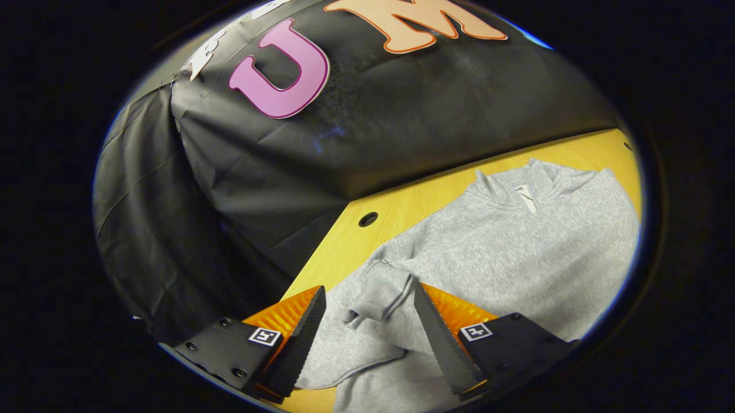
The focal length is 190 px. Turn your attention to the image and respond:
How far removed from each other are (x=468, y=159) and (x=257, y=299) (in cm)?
80.2

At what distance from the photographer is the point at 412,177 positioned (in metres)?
0.45

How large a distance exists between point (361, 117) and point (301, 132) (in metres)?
0.15

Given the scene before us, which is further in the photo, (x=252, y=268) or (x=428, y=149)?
(x=252, y=268)

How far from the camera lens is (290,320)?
0.271 ft

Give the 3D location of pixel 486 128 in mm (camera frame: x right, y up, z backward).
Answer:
(258, 205, -302)

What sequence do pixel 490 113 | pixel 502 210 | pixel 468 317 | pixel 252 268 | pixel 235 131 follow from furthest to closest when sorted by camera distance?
pixel 252 268 → pixel 235 131 → pixel 490 113 → pixel 502 210 → pixel 468 317

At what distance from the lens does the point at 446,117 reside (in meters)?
0.32

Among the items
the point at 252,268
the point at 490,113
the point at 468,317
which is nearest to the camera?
the point at 468,317

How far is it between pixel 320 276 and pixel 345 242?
0.10 metres

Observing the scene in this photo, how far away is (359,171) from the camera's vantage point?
468mm

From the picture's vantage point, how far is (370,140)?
40.8 cm

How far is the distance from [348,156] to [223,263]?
2.061 ft

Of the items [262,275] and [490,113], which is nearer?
[490,113]

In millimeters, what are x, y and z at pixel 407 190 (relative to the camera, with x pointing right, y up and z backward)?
(99, 59, -449)

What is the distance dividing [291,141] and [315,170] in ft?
0.35

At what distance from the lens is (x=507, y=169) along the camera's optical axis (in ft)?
0.96

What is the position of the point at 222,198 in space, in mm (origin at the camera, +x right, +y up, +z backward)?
(-478, 50, -464)

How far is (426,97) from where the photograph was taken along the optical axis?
1.011 feet

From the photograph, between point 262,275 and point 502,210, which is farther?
point 262,275

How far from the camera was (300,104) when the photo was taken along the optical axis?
1.096 feet

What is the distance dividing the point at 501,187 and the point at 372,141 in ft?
0.99

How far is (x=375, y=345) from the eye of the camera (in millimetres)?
156
